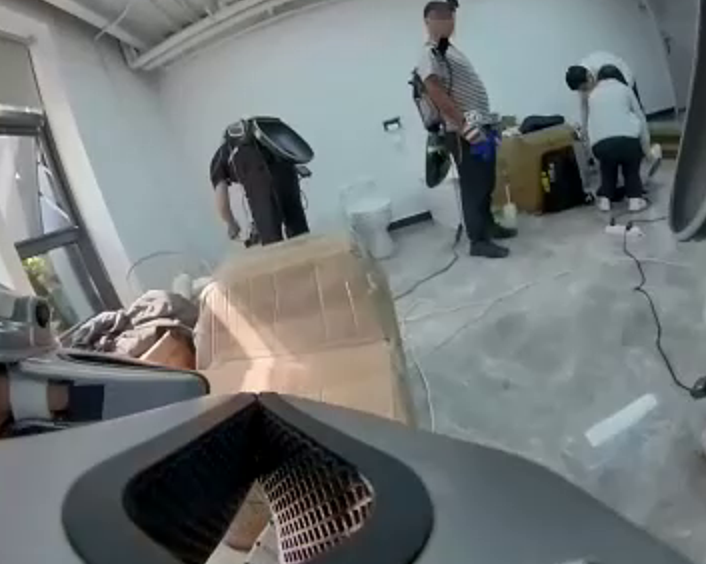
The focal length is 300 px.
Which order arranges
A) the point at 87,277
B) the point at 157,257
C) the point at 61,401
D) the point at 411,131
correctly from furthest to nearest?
the point at 411,131
the point at 157,257
the point at 87,277
the point at 61,401

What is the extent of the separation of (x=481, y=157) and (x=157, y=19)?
120.71 inches

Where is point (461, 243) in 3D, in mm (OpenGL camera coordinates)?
(851, 291, -2410)

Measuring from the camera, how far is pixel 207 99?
2454 mm

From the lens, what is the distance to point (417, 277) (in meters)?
2.094

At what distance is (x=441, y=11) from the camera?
1.460 m

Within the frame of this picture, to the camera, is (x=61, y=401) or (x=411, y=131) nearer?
(x=61, y=401)

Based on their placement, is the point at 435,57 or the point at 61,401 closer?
the point at 61,401

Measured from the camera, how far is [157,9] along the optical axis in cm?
168.3

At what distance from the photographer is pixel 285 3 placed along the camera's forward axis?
204.0 centimetres

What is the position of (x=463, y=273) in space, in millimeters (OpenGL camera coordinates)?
(701, 50, -1970)

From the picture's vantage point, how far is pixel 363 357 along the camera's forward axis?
737 mm

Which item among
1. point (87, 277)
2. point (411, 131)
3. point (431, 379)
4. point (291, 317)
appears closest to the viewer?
point (291, 317)

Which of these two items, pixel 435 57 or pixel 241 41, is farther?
pixel 241 41

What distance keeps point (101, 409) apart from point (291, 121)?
10.064 ft

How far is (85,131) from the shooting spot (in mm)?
1304

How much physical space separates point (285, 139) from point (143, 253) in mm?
1282

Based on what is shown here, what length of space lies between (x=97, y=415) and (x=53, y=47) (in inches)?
99.57

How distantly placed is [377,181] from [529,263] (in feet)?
5.525

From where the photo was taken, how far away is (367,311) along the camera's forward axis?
829mm

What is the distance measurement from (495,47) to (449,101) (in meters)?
1.831

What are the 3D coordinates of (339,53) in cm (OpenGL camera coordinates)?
(-1.7, 219.2, -248.6)

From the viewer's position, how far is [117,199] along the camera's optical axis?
1572 millimetres
